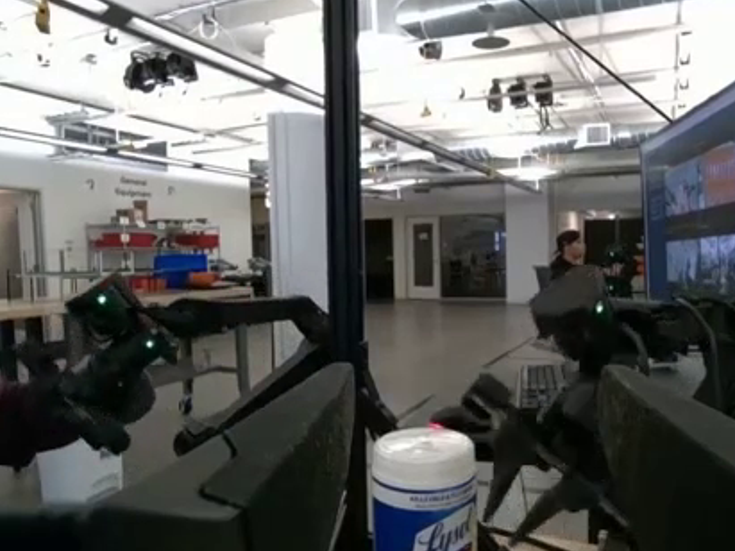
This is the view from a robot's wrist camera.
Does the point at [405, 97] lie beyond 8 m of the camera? no
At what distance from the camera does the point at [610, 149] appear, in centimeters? About 557.2 cm from the camera.
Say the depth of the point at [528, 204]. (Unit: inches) The depth is 226.0 in.
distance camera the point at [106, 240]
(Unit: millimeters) It's about 5897 mm away.
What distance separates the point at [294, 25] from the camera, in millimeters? Depth: 4452 mm.
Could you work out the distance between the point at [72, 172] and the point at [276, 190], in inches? Straight line: 107.5 in.
